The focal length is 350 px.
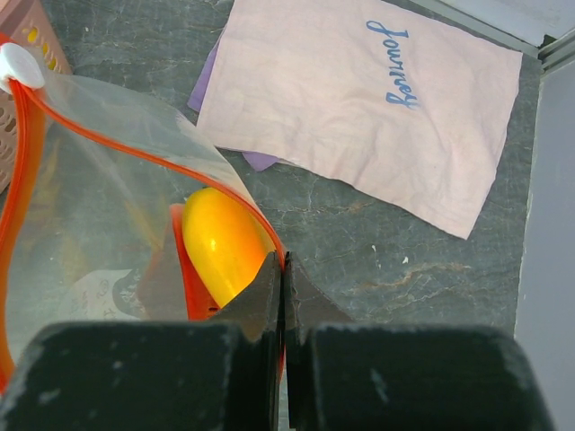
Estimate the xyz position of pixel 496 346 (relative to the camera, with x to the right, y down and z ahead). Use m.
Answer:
(0.020, 0.012, 0.033)

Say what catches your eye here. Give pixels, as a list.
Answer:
- yellow-orange mango [221, 241]
- clear zip-top bag [99, 189]

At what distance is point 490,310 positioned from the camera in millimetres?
475

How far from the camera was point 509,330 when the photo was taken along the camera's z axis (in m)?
0.479

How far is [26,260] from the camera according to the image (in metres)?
0.350

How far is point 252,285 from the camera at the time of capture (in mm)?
106

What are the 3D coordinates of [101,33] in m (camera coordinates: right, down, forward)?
(-0.215, -0.212, 0.401)

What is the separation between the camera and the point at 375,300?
0.436 meters

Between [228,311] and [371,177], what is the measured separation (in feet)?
1.280

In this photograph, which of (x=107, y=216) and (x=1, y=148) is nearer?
(x=1, y=148)

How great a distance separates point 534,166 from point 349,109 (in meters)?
0.319

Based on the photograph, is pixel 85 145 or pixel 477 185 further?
pixel 477 185

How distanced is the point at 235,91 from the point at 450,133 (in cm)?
29.3

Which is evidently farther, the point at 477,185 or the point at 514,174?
the point at 514,174

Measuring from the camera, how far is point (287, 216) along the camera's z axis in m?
0.424

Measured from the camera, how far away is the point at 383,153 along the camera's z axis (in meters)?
0.453

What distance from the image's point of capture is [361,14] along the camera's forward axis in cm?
45.9
